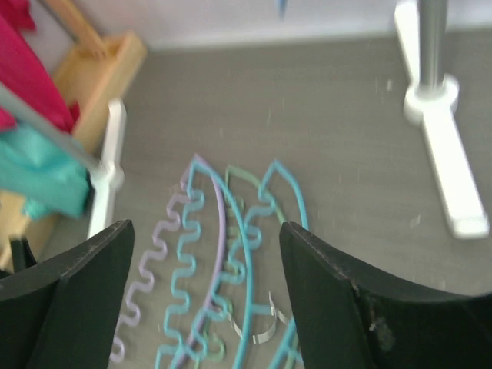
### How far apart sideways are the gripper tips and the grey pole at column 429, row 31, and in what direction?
0.226 meters to the right

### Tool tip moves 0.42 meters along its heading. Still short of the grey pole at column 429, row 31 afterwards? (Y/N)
N

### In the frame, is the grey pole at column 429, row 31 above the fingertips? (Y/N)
Y

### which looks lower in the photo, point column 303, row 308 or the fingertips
point column 303, row 308

